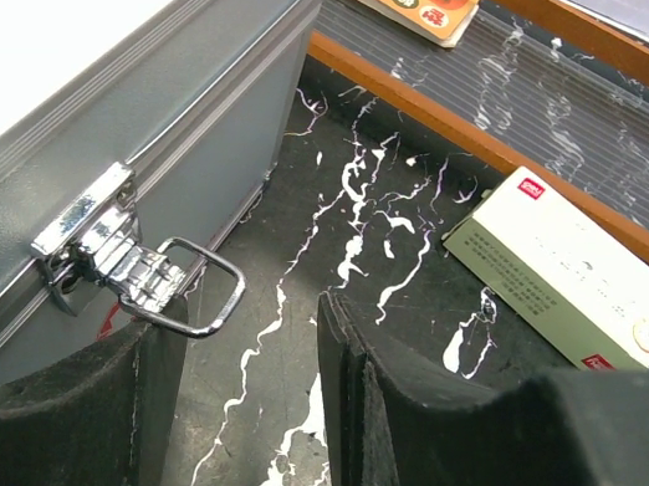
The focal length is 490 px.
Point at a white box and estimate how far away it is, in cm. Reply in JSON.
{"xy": [593, 298], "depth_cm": 23.5}
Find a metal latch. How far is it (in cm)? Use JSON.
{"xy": [87, 251], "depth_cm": 11.2}
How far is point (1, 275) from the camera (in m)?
0.10
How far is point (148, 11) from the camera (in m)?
0.10
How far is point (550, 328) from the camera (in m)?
0.25
